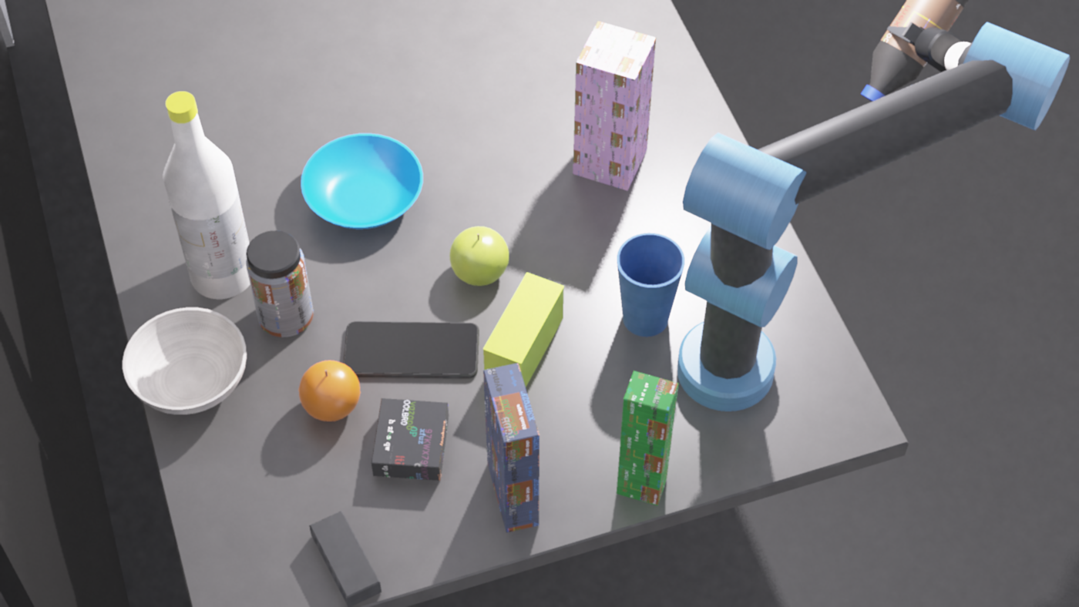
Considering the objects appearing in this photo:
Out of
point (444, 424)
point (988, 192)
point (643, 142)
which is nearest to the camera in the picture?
point (444, 424)

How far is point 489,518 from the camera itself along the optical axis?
186.9 cm

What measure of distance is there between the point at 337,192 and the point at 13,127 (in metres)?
0.971

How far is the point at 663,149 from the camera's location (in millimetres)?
2174

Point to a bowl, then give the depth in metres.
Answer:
(185, 360), 1.983 metres

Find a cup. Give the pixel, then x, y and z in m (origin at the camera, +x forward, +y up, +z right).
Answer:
(648, 269), at (1.995, 0.039, 0.126)

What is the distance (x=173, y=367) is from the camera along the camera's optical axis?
1.977 m

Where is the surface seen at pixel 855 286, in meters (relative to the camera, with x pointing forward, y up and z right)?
(2.917, 0.028, 0.531)

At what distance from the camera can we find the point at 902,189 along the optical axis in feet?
9.977

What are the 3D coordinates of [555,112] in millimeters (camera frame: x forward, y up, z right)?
(2210, 244, 20)

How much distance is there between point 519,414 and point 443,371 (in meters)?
0.262

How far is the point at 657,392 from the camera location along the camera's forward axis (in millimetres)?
1734

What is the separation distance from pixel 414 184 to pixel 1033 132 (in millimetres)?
1457

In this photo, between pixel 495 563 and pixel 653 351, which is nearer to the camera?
pixel 495 563

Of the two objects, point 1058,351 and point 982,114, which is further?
point 1058,351

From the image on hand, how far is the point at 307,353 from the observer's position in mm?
1994

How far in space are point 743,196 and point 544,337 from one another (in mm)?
406

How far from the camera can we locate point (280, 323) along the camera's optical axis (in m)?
1.977

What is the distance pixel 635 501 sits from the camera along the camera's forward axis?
1882 millimetres
